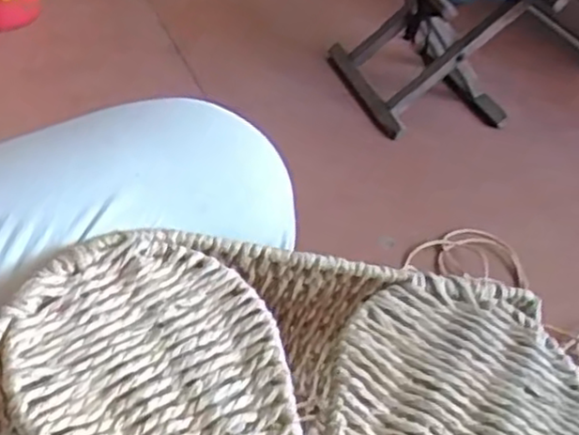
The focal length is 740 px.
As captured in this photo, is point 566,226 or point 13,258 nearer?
point 13,258

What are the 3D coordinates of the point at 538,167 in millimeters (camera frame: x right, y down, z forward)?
(412, -83, 1255)

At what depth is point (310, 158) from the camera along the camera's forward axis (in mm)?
1347

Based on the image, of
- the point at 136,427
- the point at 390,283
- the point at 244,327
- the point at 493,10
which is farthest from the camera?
the point at 493,10

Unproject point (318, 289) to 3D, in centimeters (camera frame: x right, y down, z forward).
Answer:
(1.4, 3.6, 37.4)

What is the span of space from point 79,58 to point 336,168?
51.8 cm

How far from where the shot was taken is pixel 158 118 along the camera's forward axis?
1.255 ft

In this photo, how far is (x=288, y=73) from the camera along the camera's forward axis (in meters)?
1.347

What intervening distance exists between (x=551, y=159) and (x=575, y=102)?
157 millimetres

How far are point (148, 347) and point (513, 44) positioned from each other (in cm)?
125.2

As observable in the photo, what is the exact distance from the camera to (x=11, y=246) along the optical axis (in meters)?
0.322

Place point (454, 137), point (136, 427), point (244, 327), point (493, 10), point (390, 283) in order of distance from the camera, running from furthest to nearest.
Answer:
point (454, 137) → point (493, 10) → point (390, 283) → point (244, 327) → point (136, 427)

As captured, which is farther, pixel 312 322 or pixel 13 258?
pixel 312 322

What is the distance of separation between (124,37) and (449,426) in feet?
4.065

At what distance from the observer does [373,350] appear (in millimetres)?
331

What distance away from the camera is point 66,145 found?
1.206 ft

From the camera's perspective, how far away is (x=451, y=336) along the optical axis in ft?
1.144

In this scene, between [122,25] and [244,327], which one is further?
[122,25]

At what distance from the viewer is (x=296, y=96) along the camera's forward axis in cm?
134.5

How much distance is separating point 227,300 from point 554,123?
1124mm

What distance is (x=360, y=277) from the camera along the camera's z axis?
36.7cm

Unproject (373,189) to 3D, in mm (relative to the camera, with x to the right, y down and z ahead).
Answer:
(145, -49, 1291)

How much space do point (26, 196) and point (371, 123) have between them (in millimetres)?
995
